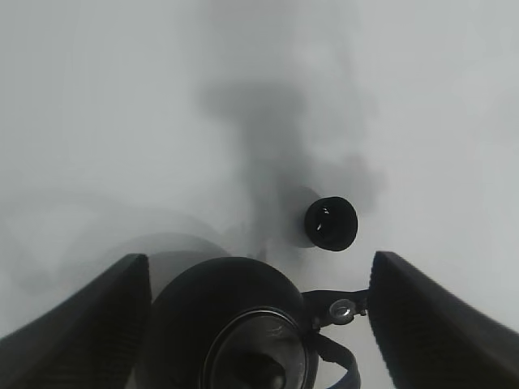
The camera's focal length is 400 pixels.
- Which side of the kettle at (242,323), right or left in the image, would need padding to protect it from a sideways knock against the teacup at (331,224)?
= right
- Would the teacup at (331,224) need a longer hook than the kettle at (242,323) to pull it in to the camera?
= yes
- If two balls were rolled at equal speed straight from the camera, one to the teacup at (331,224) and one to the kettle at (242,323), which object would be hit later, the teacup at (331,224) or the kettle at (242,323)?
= the teacup
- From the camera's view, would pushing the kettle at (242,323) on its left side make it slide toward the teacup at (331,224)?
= yes
